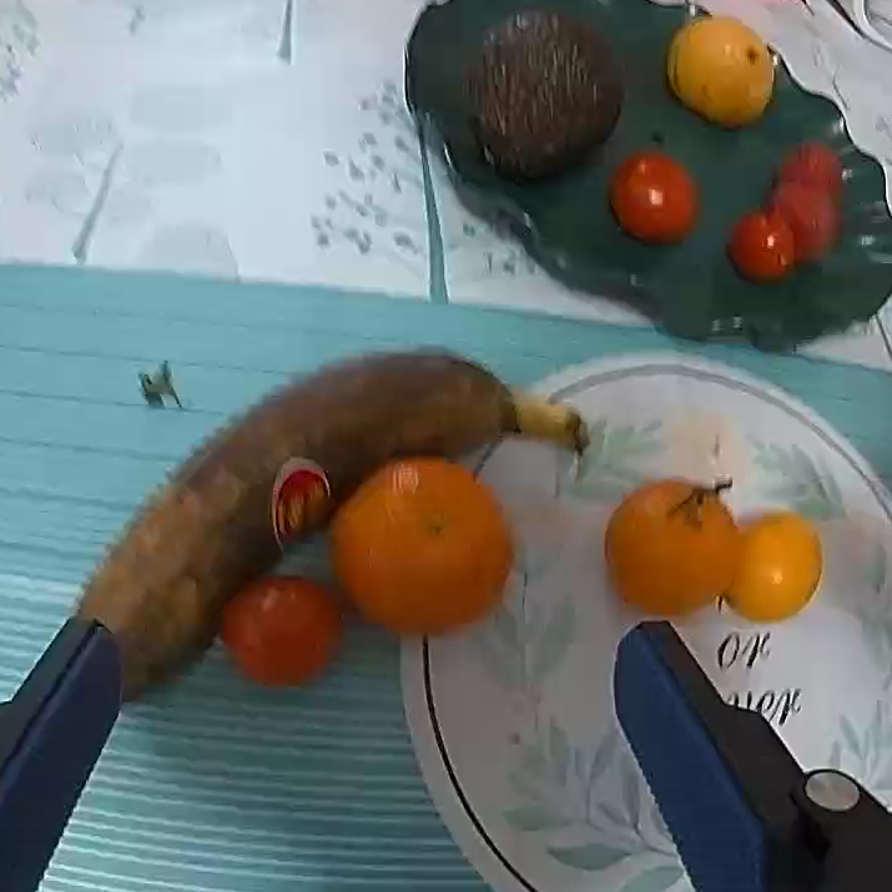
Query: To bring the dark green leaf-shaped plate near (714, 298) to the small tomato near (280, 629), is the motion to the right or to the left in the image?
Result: Left
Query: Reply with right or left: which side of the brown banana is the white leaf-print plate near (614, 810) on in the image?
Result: Right
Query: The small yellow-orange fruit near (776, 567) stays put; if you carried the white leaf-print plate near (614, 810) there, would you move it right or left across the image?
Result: Right
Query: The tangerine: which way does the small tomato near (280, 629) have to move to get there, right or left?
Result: Right
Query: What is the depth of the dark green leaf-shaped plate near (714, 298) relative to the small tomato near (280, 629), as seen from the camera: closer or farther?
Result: Farther
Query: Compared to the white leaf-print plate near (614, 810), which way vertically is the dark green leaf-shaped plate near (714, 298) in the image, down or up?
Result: Up
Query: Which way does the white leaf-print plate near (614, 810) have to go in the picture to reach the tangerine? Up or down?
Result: Up
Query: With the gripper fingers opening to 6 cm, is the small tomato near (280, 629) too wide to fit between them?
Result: No
